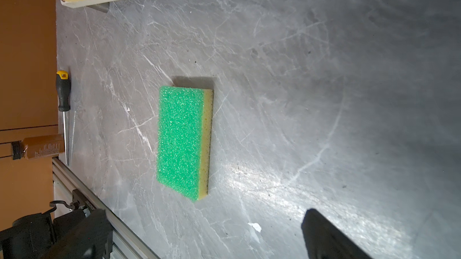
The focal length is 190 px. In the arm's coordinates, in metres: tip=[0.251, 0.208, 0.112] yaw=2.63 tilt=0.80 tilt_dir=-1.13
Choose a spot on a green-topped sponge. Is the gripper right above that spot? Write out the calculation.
Green-topped sponge: at (184, 104)
Going straight down, the gripper lands at: (277, 165)
Error right in the image ≈ -0.096 m
Error up in the image ≈ 0.050 m
Image right, in the arm's axes = (cos(yaw), sin(yaw)) = (cos(2.63), sin(2.63)) = (-0.872, 0.490)
Image up, in the arm's axes = (-sin(yaw), cos(yaw)) = (-0.490, -0.872)
Move = error right × image right + error up × image up = -0.096 × (-0.872, 0.490) + 0.050 × (-0.490, -0.872) = (0.059, -0.091) m
Target = tip + move = (0.251, 0.208) + (0.059, -0.091) = (0.310, 0.117) m
Length of the move = √(0.059² + (-0.091)²) = 0.108 m
Lined up (within 0.02 m)? 0.108 ≥ 0.02, so no
